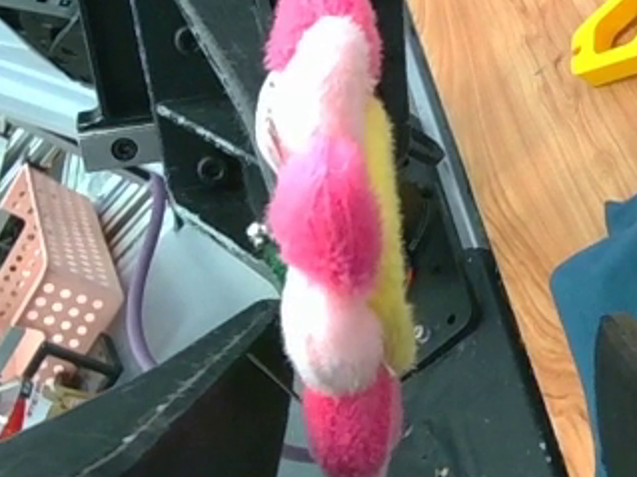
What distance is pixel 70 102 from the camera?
45.7 cm

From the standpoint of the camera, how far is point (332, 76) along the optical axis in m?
0.09

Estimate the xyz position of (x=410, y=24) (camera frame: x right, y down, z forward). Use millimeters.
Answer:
(75, -170, 677)

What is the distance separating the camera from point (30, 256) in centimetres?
102.0

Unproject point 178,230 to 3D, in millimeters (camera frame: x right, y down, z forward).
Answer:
(-129, -8, 863)

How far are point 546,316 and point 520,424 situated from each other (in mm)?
57

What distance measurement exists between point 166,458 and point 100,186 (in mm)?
1038

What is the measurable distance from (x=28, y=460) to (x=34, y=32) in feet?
0.91

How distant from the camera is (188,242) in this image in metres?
0.83

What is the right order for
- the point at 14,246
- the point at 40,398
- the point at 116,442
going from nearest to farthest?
the point at 116,442 → the point at 40,398 → the point at 14,246

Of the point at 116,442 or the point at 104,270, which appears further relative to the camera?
the point at 104,270

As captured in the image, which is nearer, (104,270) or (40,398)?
(40,398)

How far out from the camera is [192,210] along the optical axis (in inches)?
7.85

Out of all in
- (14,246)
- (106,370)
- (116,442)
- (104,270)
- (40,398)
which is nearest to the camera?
(116,442)

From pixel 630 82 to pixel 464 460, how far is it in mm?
223

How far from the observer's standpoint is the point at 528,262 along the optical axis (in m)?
0.46

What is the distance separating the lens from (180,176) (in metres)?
0.20

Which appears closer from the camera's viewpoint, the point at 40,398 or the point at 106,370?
the point at 40,398

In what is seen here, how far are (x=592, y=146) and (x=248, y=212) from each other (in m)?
0.31

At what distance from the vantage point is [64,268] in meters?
0.85

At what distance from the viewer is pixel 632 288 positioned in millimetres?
303

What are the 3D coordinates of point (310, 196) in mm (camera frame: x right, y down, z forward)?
(0, -4, 91)

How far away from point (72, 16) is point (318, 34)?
247mm
